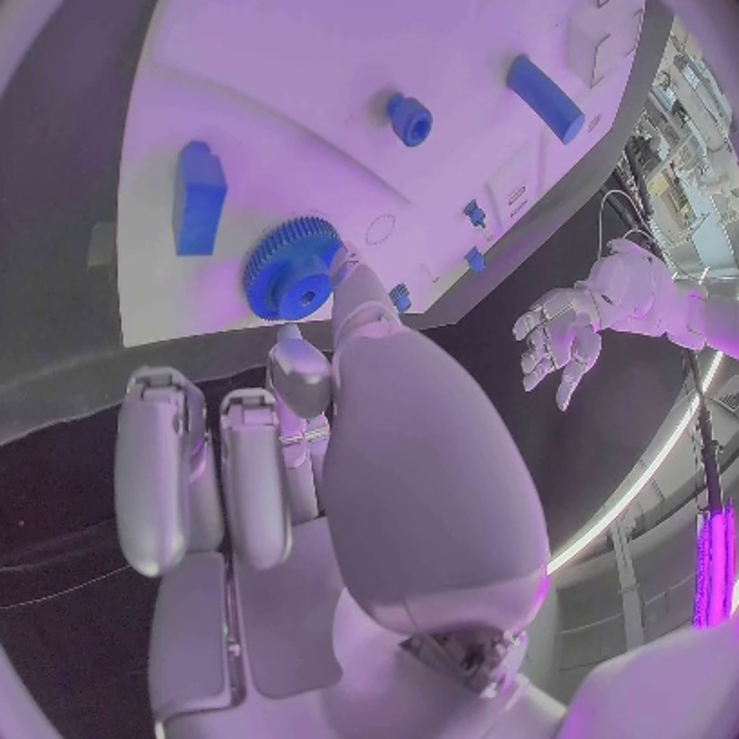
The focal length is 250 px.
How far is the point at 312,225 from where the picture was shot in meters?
0.12

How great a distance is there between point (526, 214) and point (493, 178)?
0.18 meters

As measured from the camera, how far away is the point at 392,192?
135mm

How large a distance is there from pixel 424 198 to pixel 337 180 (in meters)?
0.07

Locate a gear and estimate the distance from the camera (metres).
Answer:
[294, 268], 0.118 metres

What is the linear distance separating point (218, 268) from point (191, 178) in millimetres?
69

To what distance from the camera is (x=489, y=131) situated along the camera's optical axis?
12.0cm

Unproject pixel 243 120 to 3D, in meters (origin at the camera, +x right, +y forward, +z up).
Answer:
(-0.045, 0.063, 0.072)

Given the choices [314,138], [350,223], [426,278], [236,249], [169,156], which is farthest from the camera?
[426,278]

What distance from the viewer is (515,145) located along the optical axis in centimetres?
14.5

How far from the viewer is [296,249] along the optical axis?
0.372 ft

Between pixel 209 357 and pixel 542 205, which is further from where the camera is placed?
pixel 542 205

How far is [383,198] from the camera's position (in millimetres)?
136

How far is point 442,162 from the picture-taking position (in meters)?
0.13

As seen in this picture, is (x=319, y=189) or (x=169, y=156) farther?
(x=319, y=189)

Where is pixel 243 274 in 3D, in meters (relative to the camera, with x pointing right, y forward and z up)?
(-0.070, 0.121, 0.043)

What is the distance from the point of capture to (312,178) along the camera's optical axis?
99mm
